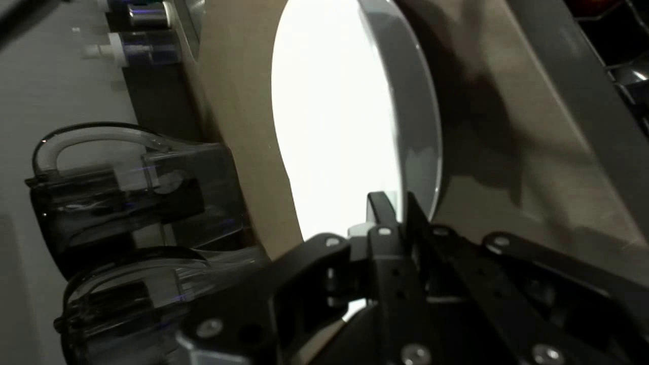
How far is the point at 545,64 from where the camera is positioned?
145mm

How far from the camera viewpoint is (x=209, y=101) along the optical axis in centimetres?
62.1

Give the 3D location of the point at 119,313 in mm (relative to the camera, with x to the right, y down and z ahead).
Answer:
(-256, 161, 460)

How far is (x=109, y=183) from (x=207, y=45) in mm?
240

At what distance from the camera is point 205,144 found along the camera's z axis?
23.06 inches

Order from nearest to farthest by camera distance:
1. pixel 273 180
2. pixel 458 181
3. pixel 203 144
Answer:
pixel 458 181 < pixel 273 180 < pixel 203 144

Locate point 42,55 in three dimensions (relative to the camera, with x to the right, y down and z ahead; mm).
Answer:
(-536, -241, 701)

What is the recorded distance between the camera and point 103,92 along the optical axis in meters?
0.725

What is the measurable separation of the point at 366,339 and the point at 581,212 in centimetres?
11.0

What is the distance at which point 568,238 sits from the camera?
0.493 feet

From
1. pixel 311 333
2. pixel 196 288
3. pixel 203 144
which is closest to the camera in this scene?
pixel 311 333

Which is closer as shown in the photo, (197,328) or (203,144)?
(197,328)

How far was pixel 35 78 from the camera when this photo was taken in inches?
27.06

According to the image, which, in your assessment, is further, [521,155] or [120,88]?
[120,88]

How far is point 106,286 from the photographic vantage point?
0.448 metres

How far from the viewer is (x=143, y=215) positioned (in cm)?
54.4

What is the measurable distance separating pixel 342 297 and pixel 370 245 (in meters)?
0.020

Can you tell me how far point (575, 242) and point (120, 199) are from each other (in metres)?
0.543

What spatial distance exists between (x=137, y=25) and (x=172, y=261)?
1.574 ft

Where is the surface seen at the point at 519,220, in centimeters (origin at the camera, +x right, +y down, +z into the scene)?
(8.7, 1.7, 16.8)

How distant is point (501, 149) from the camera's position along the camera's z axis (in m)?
0.167

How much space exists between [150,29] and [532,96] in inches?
29.27

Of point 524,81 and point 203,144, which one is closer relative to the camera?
point 524,81
